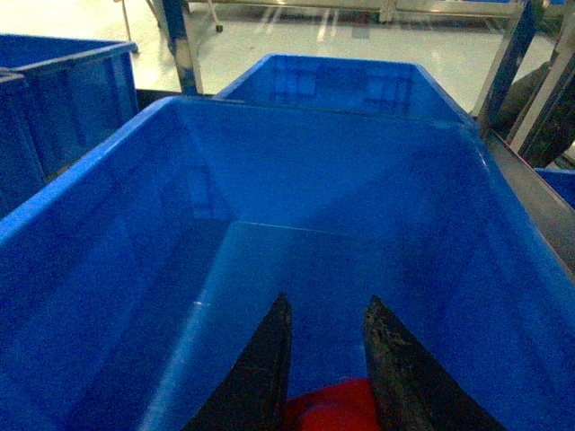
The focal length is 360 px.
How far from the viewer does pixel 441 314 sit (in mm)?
348

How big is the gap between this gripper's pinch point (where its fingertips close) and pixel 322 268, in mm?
327

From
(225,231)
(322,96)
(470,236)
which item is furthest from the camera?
(322,96)

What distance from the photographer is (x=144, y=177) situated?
344 millimetres

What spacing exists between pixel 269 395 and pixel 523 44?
84.2 centimetres

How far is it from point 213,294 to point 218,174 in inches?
5.84

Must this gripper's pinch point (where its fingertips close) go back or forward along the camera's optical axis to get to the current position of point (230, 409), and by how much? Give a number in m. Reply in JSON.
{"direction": "back", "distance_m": 0.039}

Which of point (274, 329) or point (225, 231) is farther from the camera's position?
point (225, 231)

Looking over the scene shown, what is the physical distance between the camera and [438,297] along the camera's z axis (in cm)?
36.2

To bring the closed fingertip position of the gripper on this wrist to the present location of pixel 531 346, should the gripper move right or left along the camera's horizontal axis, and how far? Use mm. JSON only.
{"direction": "right", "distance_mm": 125}

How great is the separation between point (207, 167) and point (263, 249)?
0.398ft

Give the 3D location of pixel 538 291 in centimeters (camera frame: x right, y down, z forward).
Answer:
(13.8, 3.8, 20.1)

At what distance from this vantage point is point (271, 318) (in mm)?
86

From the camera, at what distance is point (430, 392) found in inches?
2.61

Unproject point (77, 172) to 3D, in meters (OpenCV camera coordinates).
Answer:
(-0.157, -0.038, 0.261)

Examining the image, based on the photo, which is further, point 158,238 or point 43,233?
point 158,238

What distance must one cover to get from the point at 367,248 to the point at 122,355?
0.29 metres

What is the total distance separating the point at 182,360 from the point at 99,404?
71mm

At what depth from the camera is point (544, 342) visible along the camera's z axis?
7.45 inches

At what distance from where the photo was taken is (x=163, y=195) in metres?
0.39

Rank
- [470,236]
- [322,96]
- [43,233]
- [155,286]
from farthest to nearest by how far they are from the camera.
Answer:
[322,96], [155,286], [470,236], [43,233]

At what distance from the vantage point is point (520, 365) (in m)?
0.21

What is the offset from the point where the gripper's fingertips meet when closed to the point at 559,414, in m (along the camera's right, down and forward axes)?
(0.120, 0.069, 0.073)

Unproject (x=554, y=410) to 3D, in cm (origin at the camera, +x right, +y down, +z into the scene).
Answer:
(12.9, 9.2, 17.7)

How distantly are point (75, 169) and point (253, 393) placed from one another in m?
0.26

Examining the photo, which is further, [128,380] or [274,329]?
[128,380]

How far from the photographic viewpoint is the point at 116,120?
31.19 inches
